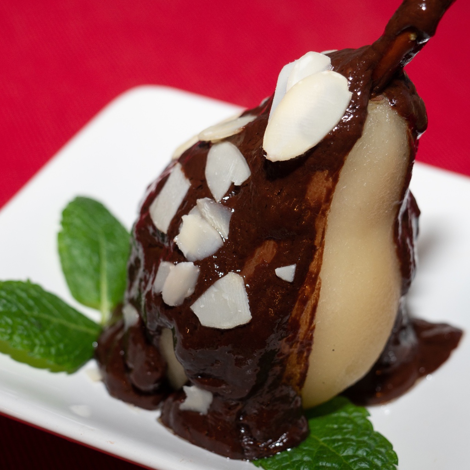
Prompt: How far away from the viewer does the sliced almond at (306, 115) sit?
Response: About 0.177m

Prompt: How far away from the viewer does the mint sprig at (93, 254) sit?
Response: About 0.250m

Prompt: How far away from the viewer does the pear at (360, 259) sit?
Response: About 0.196m

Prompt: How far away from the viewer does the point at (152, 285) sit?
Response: About 0.204m

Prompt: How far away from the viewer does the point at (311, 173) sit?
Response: About 0.183m

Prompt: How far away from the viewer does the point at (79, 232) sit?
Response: About 0.251m

